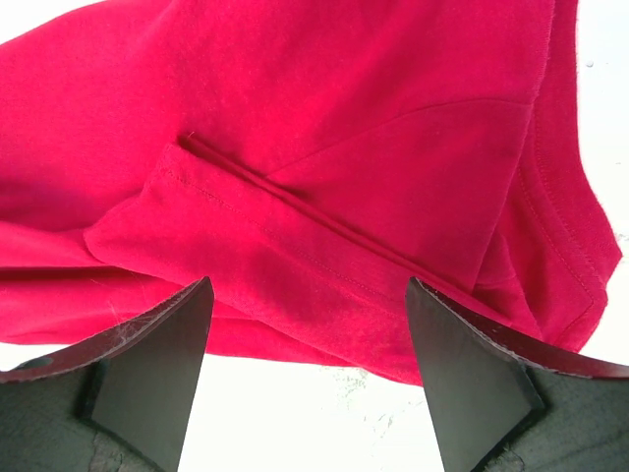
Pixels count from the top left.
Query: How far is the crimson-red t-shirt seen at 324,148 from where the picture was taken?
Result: About 6.7 in
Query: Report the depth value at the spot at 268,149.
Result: About 6.9 in
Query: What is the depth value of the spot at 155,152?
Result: About 7.3 in
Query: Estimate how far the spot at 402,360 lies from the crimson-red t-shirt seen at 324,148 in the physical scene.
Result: About 4.0 in
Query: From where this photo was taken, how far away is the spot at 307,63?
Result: About 6.3 in
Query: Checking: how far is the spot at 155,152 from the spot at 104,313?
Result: About 3.8 in
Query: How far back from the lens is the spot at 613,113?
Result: About 5.7 in
